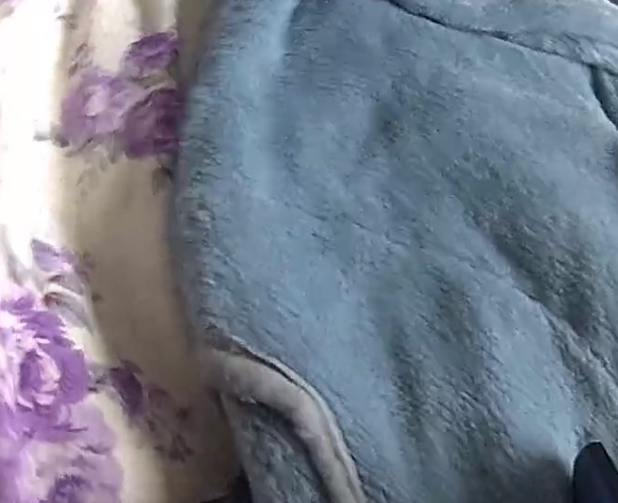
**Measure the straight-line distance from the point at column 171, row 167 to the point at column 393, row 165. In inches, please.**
2.2 inches or so.

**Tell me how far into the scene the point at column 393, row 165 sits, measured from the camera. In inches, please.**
5.6 inches.

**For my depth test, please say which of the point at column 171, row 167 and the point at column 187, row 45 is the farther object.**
It would be the point at column 187, row 45.

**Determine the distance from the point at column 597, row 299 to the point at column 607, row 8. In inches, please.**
My estimate is 6.4 inches.

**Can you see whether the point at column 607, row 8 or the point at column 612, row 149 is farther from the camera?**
The point at column 607, row 8 lies farther out.

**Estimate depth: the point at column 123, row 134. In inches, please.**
Approximately 5.2 inches.

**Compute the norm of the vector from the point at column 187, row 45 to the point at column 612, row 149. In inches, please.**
My estimate is 5.7 inches.

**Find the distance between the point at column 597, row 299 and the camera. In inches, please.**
It's 5.1 inches away.

